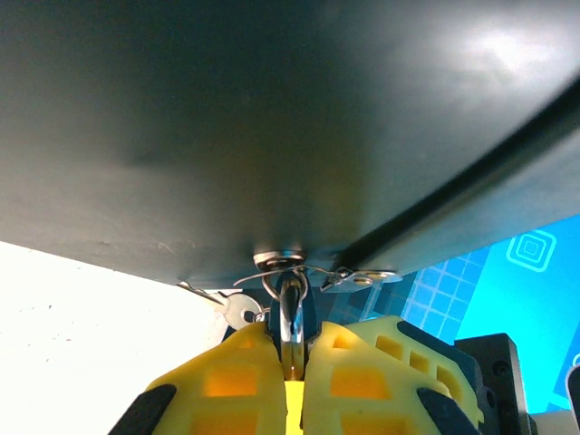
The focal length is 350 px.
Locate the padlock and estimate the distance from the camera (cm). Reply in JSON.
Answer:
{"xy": [292, 317], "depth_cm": 7.8}

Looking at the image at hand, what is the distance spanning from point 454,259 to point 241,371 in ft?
2.281

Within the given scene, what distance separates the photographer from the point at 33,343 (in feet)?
0.479

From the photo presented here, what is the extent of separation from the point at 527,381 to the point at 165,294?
27.54 inches

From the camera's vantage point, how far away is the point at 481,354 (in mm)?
154

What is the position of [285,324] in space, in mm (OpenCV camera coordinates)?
(-1, 24, 78)

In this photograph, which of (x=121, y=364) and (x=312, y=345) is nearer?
(x=312, y=345)

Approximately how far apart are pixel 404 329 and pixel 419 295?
600mm

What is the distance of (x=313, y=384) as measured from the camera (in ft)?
0.204

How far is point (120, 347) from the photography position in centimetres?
23.1

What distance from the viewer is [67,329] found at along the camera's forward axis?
0.546ft

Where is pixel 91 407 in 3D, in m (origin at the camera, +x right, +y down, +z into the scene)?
(-0.127, 0.122, 0.224)

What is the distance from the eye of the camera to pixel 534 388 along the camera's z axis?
2.117 feet

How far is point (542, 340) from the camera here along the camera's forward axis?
64.9 cm

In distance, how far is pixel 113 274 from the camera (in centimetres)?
18.8

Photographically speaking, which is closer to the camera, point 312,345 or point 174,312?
point 312,345

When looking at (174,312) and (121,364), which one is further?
(174,312)

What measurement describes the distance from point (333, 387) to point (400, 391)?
0.014 meters
